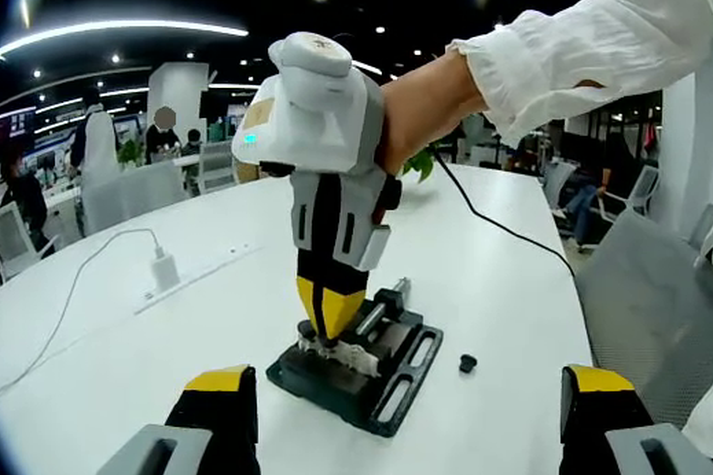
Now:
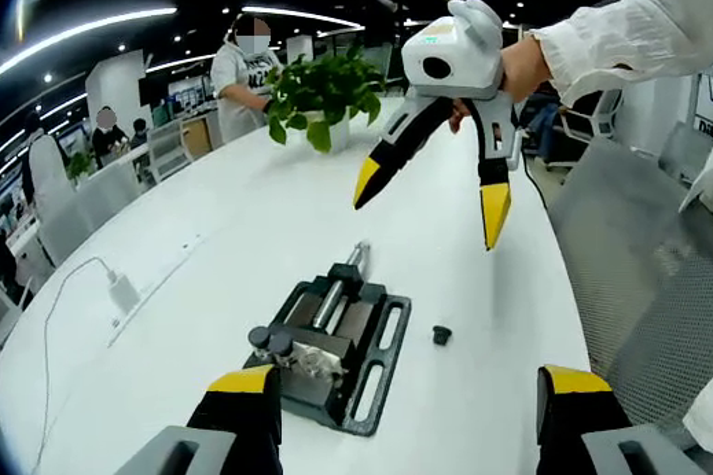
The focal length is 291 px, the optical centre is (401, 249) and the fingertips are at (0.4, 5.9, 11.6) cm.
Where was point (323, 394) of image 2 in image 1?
[356, 388]
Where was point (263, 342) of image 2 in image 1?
[310, 332]
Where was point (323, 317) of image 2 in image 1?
[366, 328]
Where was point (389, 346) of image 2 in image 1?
[419, 365]
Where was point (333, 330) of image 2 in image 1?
[373, 340]
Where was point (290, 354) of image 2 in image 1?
[333, 348]
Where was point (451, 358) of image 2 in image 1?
[474, 384]
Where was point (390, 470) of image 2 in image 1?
[404, 470]
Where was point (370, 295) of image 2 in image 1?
[408, 321]
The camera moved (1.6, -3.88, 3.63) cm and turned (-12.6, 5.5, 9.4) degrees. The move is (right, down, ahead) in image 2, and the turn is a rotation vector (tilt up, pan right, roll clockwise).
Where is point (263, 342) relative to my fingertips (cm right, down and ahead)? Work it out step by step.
Same point in image 1: (310, 332)
Lens distortion: too large to triangulate
Depth by eye ≈ 19.4 cm
Right of the camera ≈ -10.5 cm
Down from the camera ≈ 7.0 cm
Offset = (right, down, depth) - fingertips = (-10.5, 7.0, 19.4) - (0.4, 5.9, 11.6) = (-10.9, 1.1, 7.8) cm
If I closed now, would that point be between the fingertips? no
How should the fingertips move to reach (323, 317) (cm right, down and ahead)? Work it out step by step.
Same point in image 1: (366, 328)
Lens distortion: small
With the camera's turn undone = (366, 328) rotated by (12.6, -5.5, -9.4) degrees = (347, 270)
Parallax in y = 270 - 317 = -47 px
Pixels from centre = 270 - 249 = 21 px
Depth = (focal length · move down - pixels from centre · move ahead) / parallax = (291 · (-3.88) - 21 · 3.63) / (-47) = (-1129.08 - 76.23) / (-47) = -1205.31 / (-47) = 25.6 cm
Right of the camera ≈ -7.3 cm
Down from the camera ≈ 6.3 cm
Offset = (right, down, depth) - fingertips = (-7.3, 6.3, 25.6) - (0.4, 5.9, 11.6) = (-7.7, 0.4, 14.0) cm
If I closed now, would that point be between the fingertips? no
